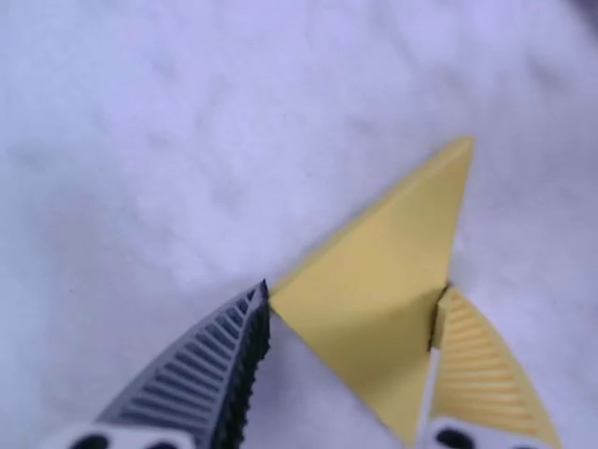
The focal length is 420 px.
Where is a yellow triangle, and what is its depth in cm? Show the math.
Pixel: (358, 301)
Endpoints: (306, 262), (441, 290)
Size in pixels = sqrt((441 - 306)**2 + (290 - 262)**2) = 138 px
Physical size ~ 3.8 cm
Depth = focal length * physical size / size in pixels = 420 * 3.8 / 138 = 11.6 cm
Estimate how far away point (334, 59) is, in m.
0.11
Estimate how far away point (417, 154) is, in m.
0.11
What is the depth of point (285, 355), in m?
0.14
